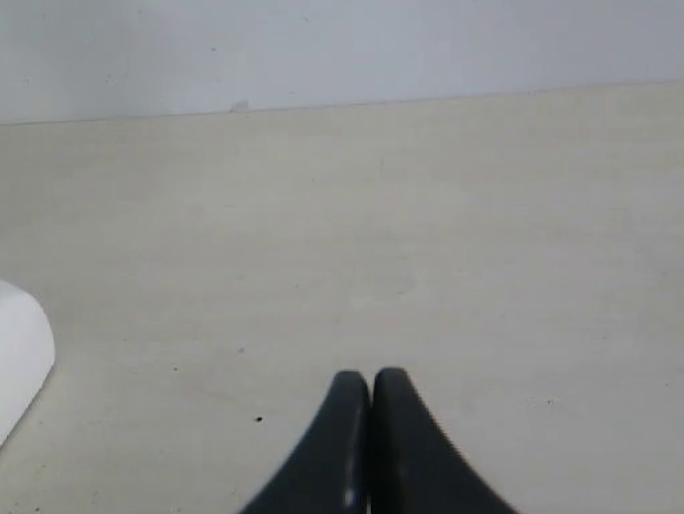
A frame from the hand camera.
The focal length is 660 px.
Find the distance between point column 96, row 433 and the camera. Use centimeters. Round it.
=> That's 37 centimeters.
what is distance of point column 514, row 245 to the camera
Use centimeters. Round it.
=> Its depth is about 45 centimeters.
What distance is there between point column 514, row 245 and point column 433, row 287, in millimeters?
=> 70 millimeters
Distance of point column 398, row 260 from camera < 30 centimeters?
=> no
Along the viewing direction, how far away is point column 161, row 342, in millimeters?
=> That's 419 millimeters.
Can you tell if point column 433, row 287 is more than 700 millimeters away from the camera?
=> no
